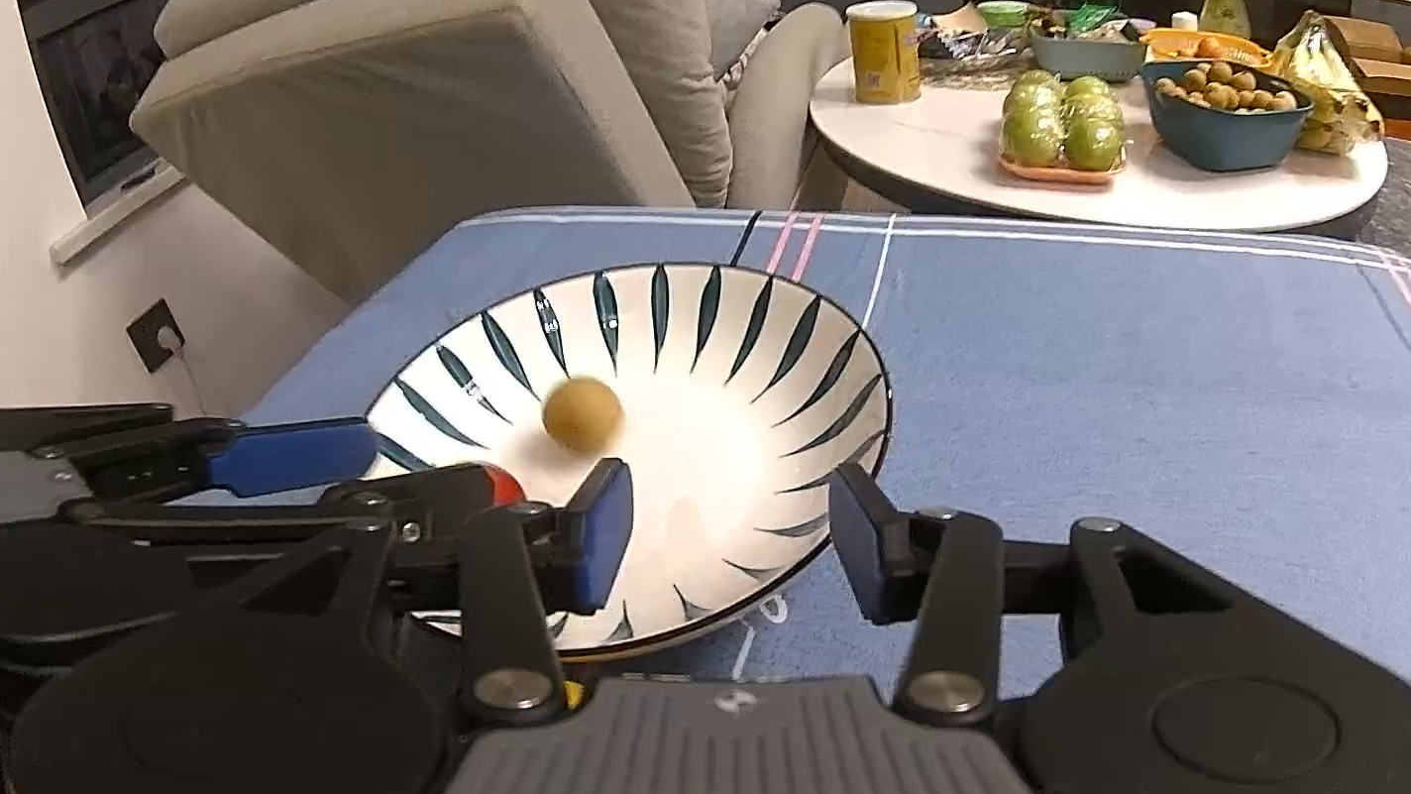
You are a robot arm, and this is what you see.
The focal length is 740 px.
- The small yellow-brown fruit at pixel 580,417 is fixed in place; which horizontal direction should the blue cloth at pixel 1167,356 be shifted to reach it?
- Left
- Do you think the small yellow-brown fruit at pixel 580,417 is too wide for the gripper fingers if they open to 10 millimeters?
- Yep
